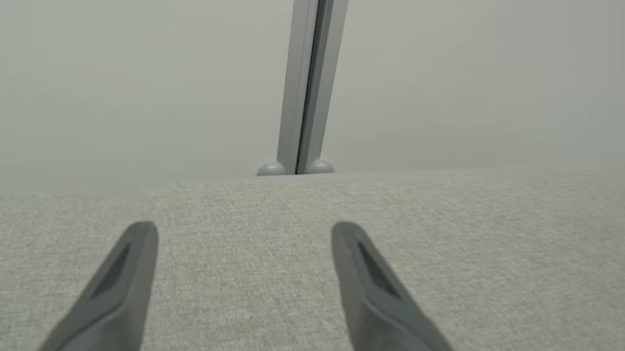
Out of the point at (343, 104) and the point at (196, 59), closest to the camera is the point at (196, 59).
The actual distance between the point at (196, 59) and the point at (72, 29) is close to 0.135 m.
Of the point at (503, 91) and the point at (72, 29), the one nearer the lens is the point at (72, 29).
